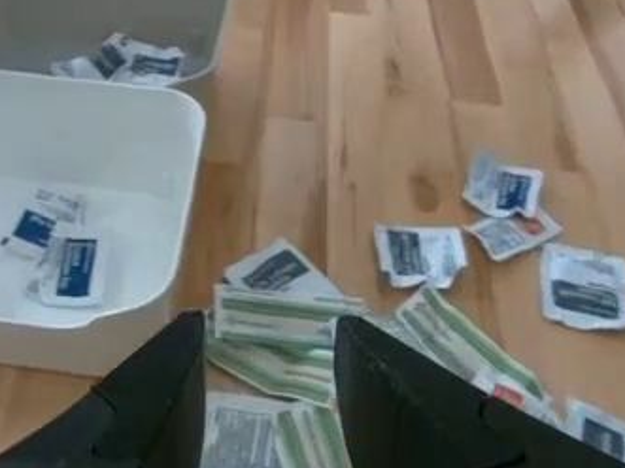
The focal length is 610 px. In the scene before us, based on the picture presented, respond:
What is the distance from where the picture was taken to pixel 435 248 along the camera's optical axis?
38.1 cm

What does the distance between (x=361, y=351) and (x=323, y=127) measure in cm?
35.8

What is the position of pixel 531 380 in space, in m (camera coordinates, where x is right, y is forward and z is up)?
(0.113, 0.337, -0.077)

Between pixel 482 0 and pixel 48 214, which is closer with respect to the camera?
pixel 48 214

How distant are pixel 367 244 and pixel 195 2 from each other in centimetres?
21.0

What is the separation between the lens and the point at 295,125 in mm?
436

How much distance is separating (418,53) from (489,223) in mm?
178

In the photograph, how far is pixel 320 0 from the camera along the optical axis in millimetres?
539

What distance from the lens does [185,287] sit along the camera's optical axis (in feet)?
1.109

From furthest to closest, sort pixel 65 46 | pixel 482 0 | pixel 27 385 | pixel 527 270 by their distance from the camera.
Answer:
1. pixel 482 0
2. pixel 65 46
3. pixel 527 270
4. pixel 27 385

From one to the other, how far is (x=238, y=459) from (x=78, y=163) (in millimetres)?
193

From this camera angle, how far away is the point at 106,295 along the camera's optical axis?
0.319 meters

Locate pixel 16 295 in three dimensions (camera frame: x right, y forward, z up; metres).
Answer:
(-0.160, 0.310, -0.033)

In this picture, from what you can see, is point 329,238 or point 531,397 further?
point 329,238

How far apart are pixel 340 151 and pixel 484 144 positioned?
0.104 m

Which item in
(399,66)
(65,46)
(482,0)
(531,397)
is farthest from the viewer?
(482,0)

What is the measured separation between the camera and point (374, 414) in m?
0.088

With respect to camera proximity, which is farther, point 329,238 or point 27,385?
point 329,238

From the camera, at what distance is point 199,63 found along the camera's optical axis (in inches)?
17.08

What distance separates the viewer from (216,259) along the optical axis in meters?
0.354

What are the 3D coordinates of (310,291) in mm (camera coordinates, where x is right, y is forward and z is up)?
(-2, 346, -32)

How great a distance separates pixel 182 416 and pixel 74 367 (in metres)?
0.240

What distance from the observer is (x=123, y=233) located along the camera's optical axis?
1.141ft
